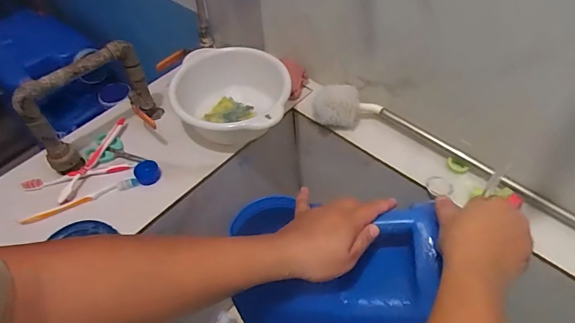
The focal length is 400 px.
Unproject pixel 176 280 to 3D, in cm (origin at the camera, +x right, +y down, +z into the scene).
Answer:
(-10.3, 11.0, 36.9)

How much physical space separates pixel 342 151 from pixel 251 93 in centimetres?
21.3

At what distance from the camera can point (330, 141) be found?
736 mm

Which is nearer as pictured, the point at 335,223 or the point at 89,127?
the point at 335,223

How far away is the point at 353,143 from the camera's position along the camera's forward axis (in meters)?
0.705

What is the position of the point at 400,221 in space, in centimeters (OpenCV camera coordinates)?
(13.5, 7.1, 47.7)

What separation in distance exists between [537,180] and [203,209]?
1.767 ft

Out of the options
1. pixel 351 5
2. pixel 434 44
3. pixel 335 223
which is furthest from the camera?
pixel 351 5

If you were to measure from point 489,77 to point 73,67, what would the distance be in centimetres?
59.6

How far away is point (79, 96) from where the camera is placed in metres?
1.482

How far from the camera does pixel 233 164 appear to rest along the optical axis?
71.3 centimetres

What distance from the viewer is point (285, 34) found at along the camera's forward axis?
2.859 feet

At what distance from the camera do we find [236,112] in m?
0.721

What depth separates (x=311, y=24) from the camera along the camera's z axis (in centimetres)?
86.0

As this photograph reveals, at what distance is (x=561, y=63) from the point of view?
1.562 feet

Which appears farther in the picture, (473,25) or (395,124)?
(395,124)

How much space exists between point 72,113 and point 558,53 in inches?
60.25

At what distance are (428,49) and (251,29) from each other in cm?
38.1

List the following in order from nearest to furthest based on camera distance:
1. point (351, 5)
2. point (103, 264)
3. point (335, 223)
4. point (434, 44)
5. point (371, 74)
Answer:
point (103, 264), point (335, 223), point (434, 44), point (371, 74), point (351, 5)

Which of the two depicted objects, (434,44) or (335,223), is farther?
(434,44)

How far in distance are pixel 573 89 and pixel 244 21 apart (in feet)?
1.894

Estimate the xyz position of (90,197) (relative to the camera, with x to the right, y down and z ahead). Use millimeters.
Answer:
(-315, 59, 642)

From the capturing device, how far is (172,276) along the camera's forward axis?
36.8cm
